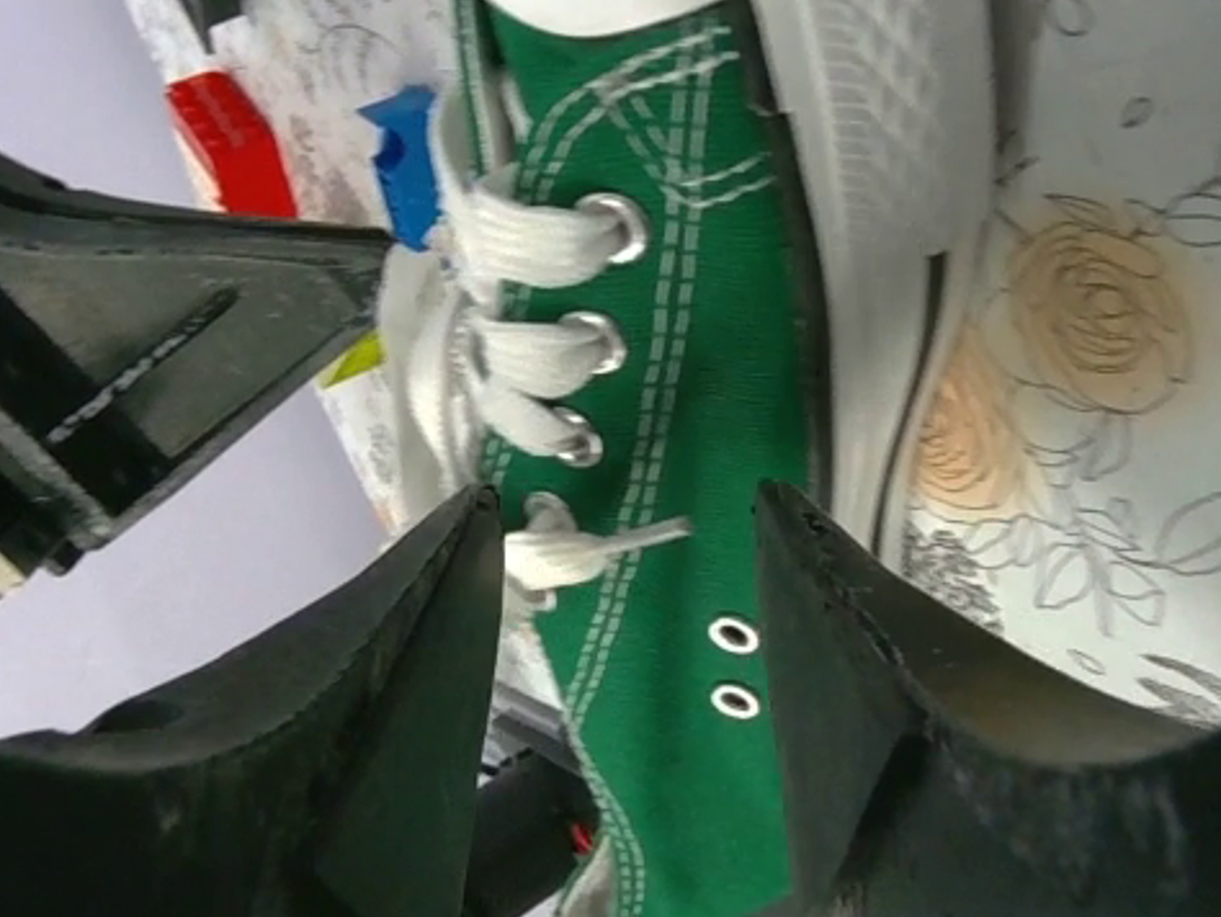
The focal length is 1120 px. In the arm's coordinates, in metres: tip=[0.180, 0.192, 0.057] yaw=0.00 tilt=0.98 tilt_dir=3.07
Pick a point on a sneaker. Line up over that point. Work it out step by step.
Sneaker: at (665, 307)
Where the gripper would land: (698, 471)
Offset right in the picture ≈ -0.008 m
Offset up in the picture ≈ 0.023 m
Picture right, in the arm's axes = (cos(yaw), sin(yaw)) = (cos(0.00), sin(0.00)) = (1.000, 0.000)
Picture up, in the arm's axes = (-sin(yaw), cos(yaw)) = (0.000, 1.000)
Move = offset right * picture right + offset up * picture up = -0.008 * (1.000, 0.000) + 0.023 * (0.000, 1.000) = (-0.008, 0.023) m
Goal = tip + move = (0.180, 0.192) + (-0.008, 0.023) = (0.172, 0.215) m
Distance to move = sqrt((-0.008)^2 + 0.023^2) = 0.024 m
Lined up already (within 0.02 m)? 0.024 >= 0.02, so no
